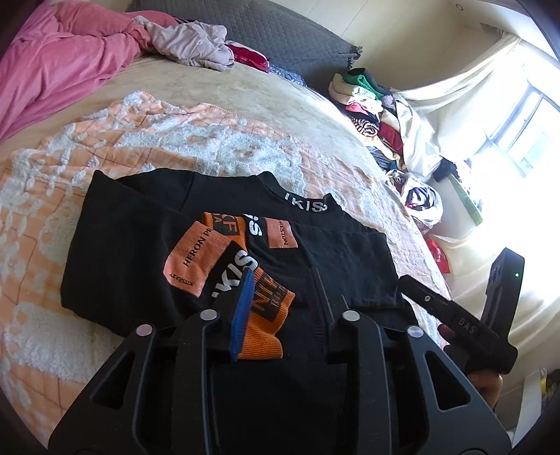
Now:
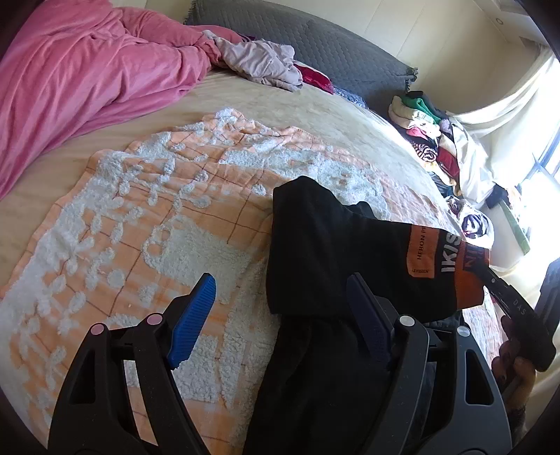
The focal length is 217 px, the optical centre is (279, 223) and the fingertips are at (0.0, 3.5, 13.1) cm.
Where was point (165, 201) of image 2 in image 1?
[59, 191]
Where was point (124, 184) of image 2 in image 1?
[30, 179]
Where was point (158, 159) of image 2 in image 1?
[57, 150]
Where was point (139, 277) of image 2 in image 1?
[34, 265]
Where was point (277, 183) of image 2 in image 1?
[165, 160]
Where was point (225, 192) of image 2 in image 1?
[112, 175]
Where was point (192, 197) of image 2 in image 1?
[82, 183]
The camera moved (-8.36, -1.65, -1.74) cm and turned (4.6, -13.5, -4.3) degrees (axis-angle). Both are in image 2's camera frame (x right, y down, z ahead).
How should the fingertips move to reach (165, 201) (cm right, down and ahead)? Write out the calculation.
Same point in image 1: (59, 191)
Lens distortion: too large to triangulate
Estimated depth ≈ 23.3 cm
Right of the camera ≈ -13.6 cm
Down from the camera ≈ -2.6 cm
From the fingertips = (right, down, depth) − fingertips = (-13.6, -2.6, 23.3) − (0.0, 3.5, 13.1) = (-13.6, -6.1, 10.2) cm
Between the fingers? no
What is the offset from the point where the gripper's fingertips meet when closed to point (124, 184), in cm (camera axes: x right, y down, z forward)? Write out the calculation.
Same point in image 1: (30, 179)
Lens distortion: too large to triangulate
Estimated depth ≈ 22.1 cm
Right of the camera ≈ -19.8 cm
Down from the camera ≈ -5.0 cm
From the fingertips = (right, down, depth) − fingertips = (-19.8, -5.0, 22.1) − (0.0, 3.5, 13.1) = (-19.8, -8.5, 9.0) cm
Between the fingers? no
